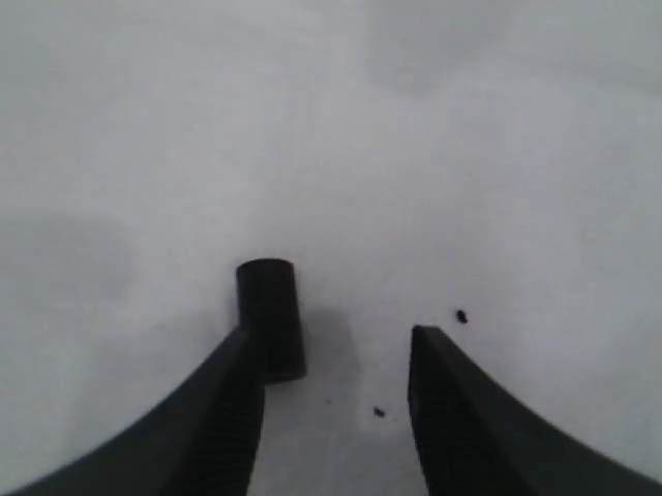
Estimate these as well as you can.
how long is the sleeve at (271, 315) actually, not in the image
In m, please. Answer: About 0.034m
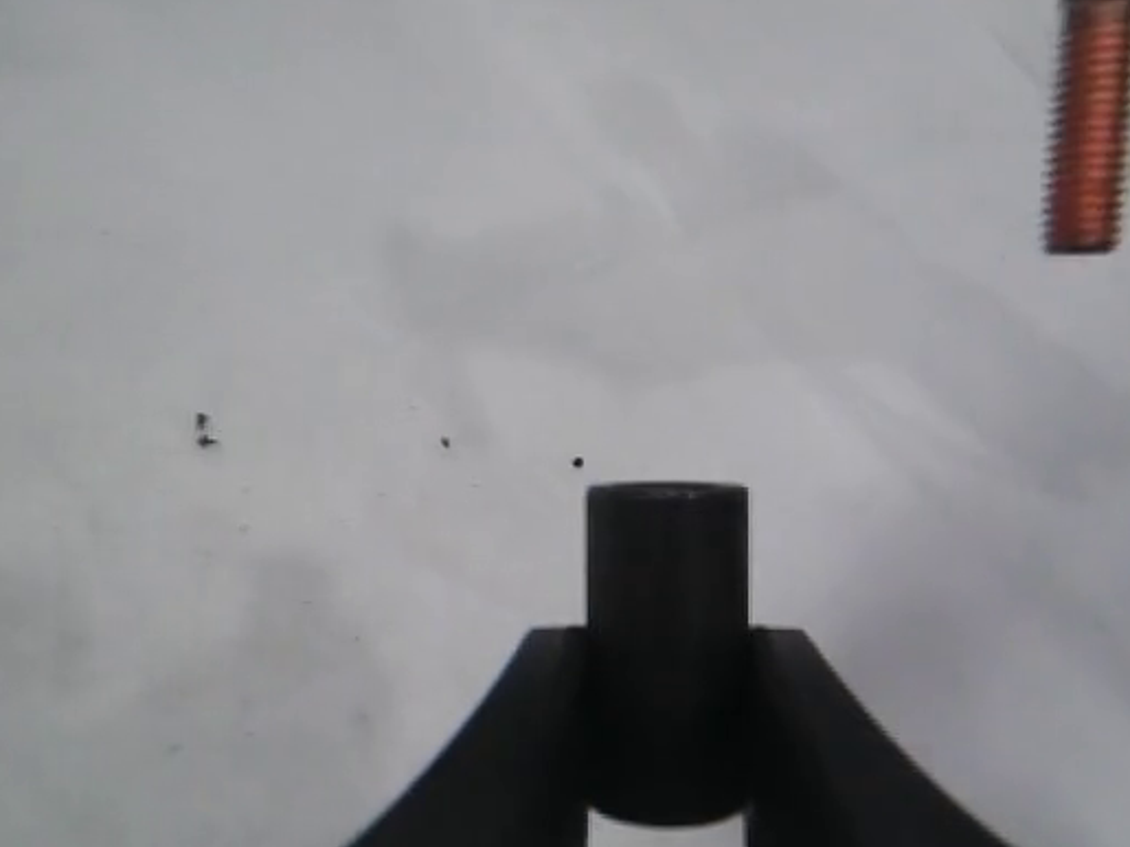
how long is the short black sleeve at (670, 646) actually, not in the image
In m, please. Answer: About 0.033m
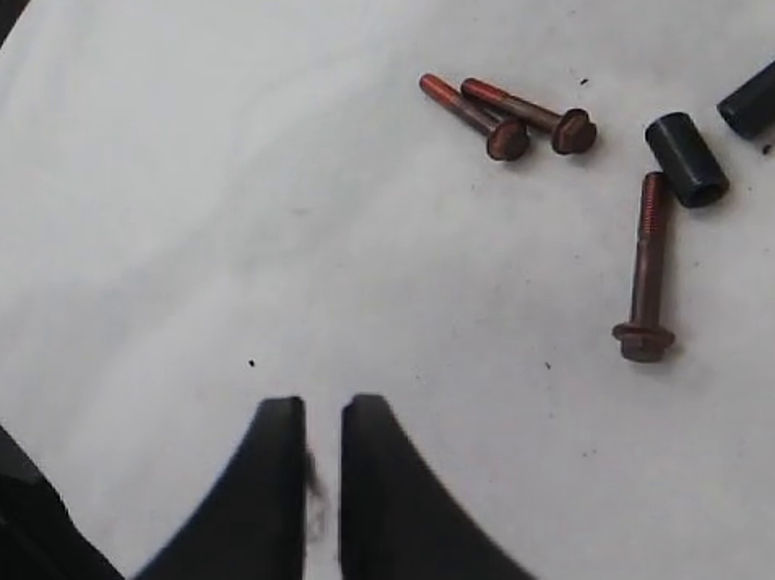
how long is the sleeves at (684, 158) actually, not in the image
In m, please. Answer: About 0.038m
